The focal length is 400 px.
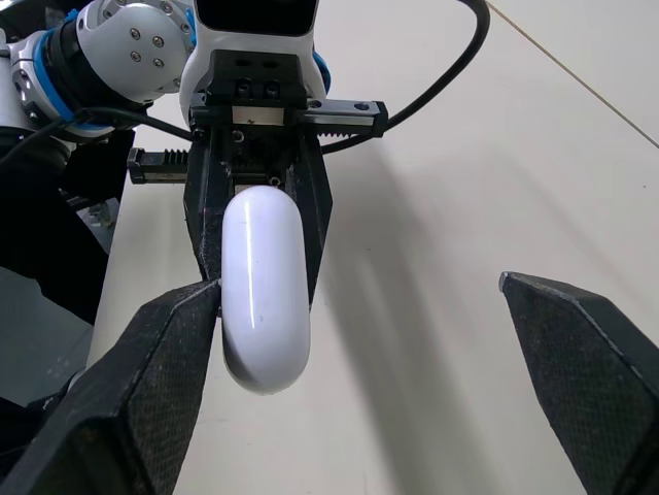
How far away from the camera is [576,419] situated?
2.88 inches

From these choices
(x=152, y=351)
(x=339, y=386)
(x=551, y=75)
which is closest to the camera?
(x=152, y=351)

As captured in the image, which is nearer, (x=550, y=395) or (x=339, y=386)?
(x=550, y=395)

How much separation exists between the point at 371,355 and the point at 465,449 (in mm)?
66

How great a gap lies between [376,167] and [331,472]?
8.27 inches

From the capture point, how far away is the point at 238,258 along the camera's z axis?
9.5 cm

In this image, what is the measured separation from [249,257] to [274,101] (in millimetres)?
72

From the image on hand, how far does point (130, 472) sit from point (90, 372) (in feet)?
0.053

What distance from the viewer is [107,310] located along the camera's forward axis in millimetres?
297

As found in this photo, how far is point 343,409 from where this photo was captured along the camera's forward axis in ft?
0.692

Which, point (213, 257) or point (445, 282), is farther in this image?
point (445, 282)

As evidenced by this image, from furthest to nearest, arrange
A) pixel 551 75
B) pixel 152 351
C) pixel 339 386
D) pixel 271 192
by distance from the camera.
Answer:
pixel 551 75, pixel 339 386, pixel 271 192, pixel 152 351

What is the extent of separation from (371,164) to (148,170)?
18.3 cm

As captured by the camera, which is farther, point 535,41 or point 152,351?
point 535,41

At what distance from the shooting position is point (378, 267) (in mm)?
258

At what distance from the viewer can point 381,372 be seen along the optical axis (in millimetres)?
218

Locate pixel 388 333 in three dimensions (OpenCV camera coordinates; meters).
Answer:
(0.033, 0.048, 0.230)

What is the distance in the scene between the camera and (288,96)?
0.142 meters

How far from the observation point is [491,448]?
183 mm

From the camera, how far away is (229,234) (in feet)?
0.326

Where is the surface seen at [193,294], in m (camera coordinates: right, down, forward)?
(-0.028, 0.009, 0.081)

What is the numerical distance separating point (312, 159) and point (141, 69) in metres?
0.141

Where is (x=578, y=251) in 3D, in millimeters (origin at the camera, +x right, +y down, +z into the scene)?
(142, 1, 230)
